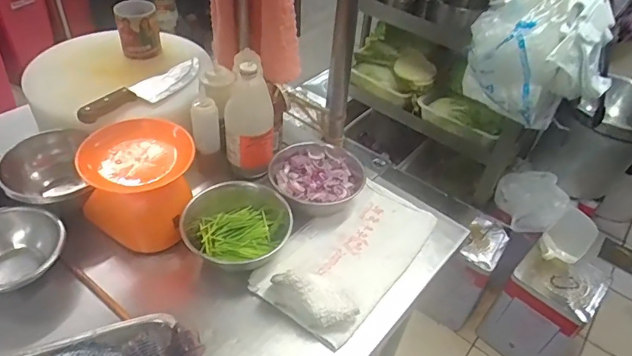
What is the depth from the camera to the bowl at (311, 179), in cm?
83.6
